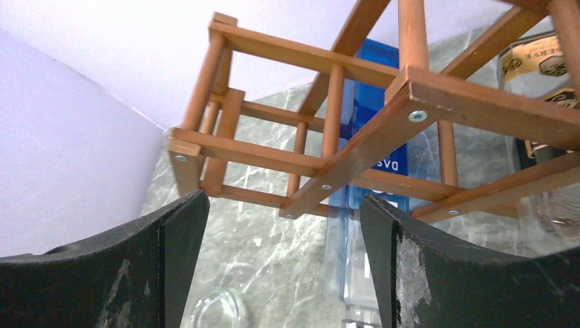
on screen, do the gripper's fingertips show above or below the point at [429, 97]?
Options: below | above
below
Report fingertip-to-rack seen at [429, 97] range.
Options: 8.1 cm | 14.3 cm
8.1 cm
